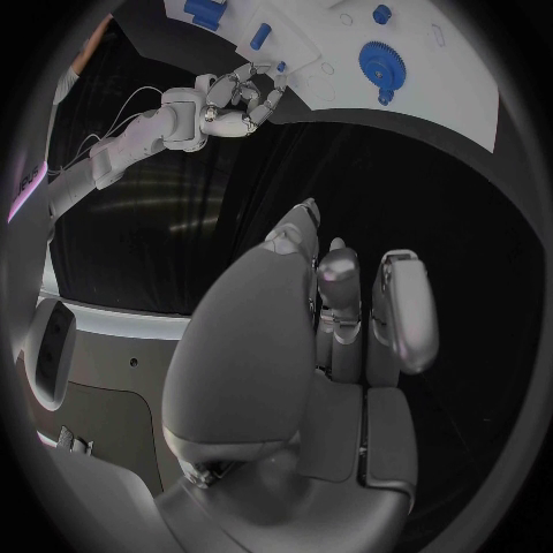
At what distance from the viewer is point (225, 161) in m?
0.788

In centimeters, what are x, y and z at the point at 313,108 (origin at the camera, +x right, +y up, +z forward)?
(8.3, 31.5, 27.4)

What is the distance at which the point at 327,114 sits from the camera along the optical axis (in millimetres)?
273

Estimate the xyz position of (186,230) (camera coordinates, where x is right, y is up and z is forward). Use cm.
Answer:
(-60.1, 24.1, 88.4)

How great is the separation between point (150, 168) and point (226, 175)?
46.0 centimetres

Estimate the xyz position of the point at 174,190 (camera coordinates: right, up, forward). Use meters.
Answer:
(-0.608, 0.406, 0.730)

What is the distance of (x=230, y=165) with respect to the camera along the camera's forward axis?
2.673 feet

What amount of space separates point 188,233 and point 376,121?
1.046 metres

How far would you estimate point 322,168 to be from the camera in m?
0.589

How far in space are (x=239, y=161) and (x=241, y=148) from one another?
0.070m

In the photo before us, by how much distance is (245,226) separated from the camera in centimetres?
97.9

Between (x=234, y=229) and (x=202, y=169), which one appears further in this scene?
(x=234, y=229)

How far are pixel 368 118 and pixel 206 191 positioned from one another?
0.892 meters

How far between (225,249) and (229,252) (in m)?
0.045

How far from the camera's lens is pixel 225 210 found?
949 mm

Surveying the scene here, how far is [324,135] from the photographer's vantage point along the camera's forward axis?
55.8 cm

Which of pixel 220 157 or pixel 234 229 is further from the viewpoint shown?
pixel 234 229

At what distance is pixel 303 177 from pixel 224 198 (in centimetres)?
52.7

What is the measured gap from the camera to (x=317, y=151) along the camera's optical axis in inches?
23.34

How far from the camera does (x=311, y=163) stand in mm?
619
